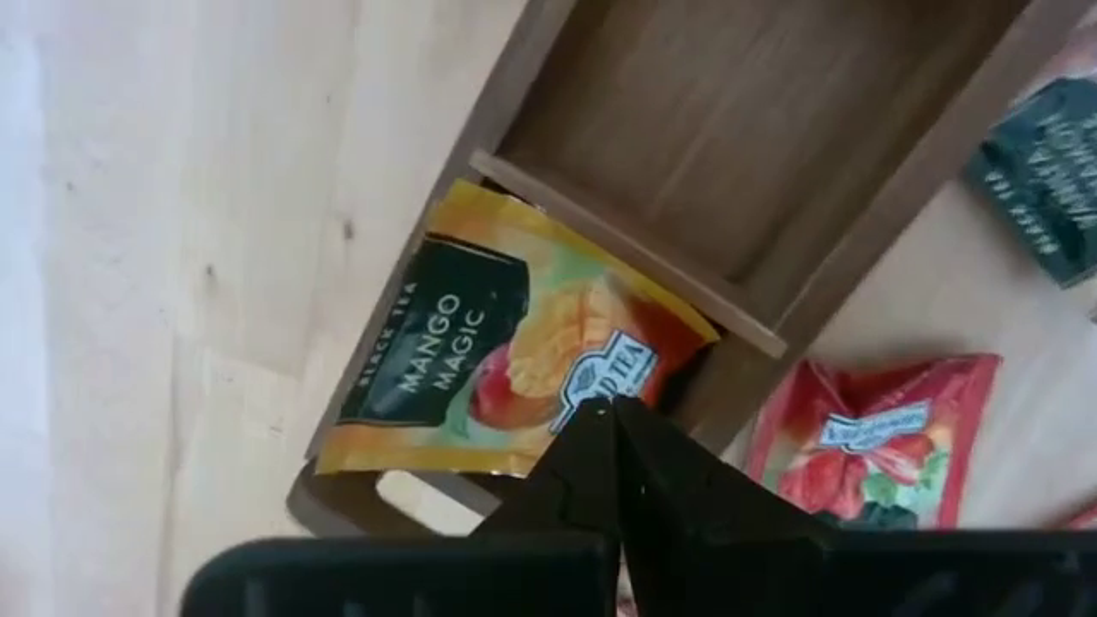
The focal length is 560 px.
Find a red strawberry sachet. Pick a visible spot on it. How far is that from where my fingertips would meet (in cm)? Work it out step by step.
Where the fingertips would meet: pixel (604, 411), depth ≈ 11.0 cm
Red strawberry sachet: pixel (863, 443), depth ≈ 14.9 cm
Forward = object depth - fingertip depth = 14.9 - 11.0 = 3.9 cm
Right of the fingertips ≈ 7.4 cm
Down from the fingertips ≈ 1.6 cm
Total distance = sqrt(forward^2 + right^2 + down^2) = sqrt(3.9^2 + 7.4^2 + 1.6^2) = 8.5 cm
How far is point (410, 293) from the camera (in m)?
0.11
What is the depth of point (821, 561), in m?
0.04
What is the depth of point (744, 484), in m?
0.07
